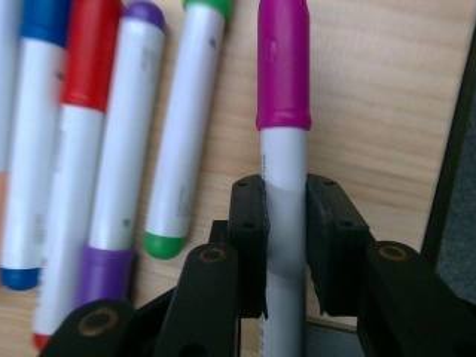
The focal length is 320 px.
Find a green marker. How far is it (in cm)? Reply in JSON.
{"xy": [183, 127], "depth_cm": 11.4}
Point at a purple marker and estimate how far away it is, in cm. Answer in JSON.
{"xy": [119, 149], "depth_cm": 11.5}
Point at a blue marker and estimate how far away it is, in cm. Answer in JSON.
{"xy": [30, 140], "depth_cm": 11.4}
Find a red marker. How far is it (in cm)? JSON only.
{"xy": [78, 134], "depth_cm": 11.3}
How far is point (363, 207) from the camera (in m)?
0.126
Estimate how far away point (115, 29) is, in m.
0.116
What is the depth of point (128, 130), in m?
0.115
